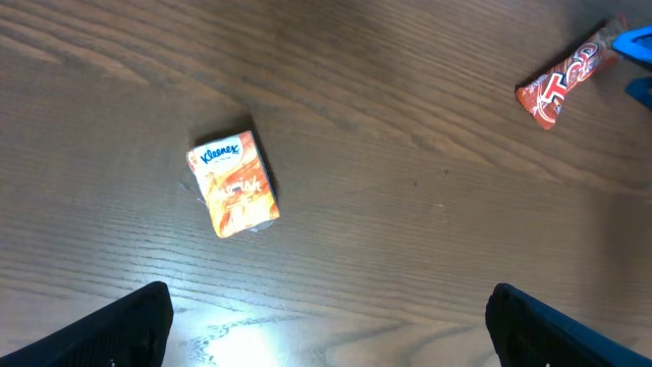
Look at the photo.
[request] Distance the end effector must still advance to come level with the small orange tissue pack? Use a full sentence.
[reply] Counting only the direction the gripper points, the small orange tissue pack is ahead of the jaw tips by 16.7cm.
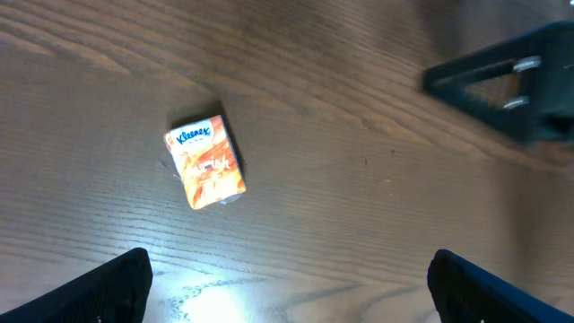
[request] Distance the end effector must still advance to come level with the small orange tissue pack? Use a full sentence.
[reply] Counting only the direction the gripper points, the small orange tissue pack is ahead of the jaw tips by 16.7cm.
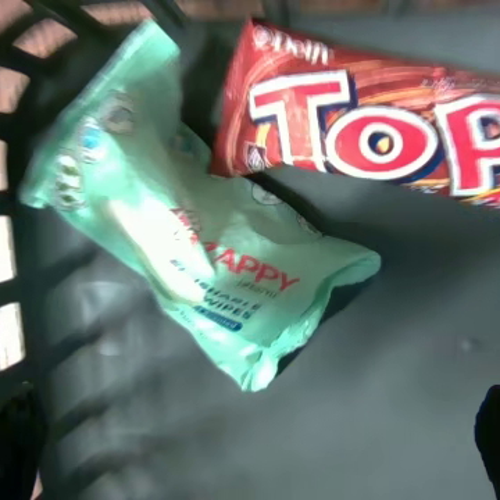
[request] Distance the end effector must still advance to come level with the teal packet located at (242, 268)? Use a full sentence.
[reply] Counting only the direction the gripper points, the teal packet is ahead of the jaw tips by 5.1cm.
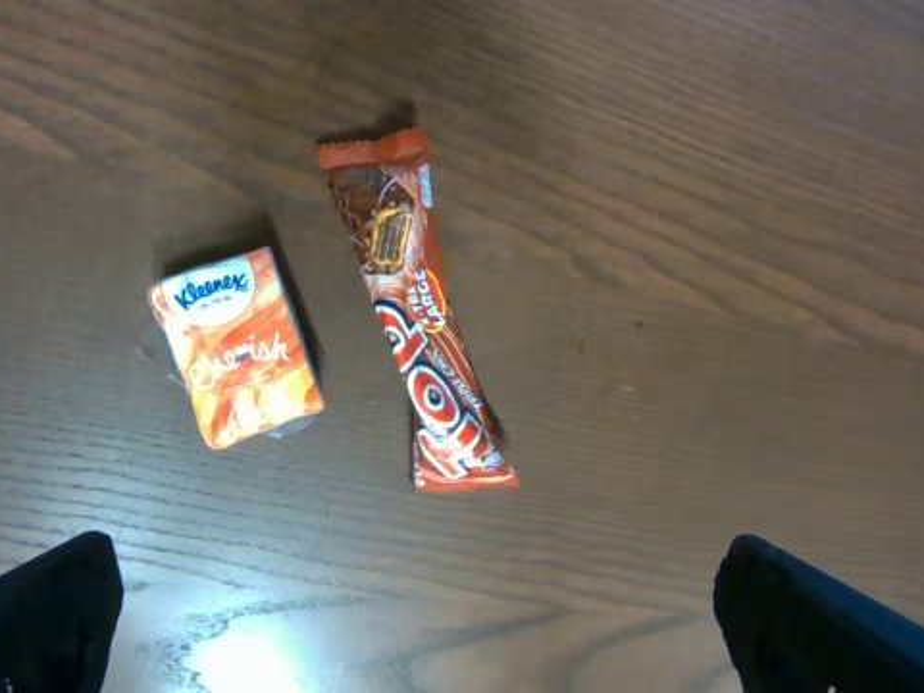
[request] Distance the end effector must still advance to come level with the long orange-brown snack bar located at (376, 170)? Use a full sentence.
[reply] Counting only the direction the gripper points, the long orange-brown snack bar located at (376, 170) is ahead of the jaw tips by 21.4cm.
